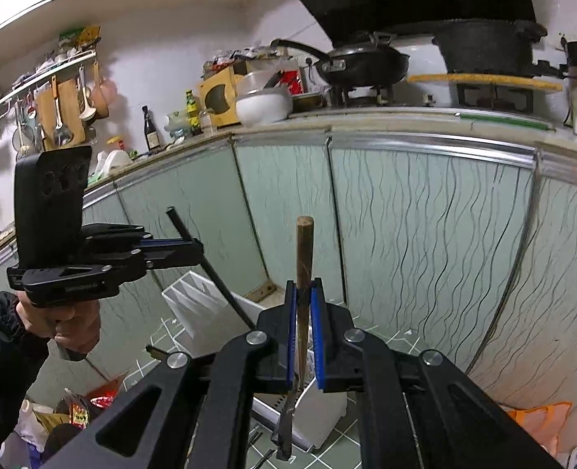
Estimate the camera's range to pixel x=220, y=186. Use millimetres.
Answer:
900mm
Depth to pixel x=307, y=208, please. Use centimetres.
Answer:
72.3cm
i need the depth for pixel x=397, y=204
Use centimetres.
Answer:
48.9cm
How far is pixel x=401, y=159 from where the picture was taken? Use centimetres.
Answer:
43.6cm
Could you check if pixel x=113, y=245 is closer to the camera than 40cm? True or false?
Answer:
true
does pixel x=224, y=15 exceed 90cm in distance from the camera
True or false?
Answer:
true
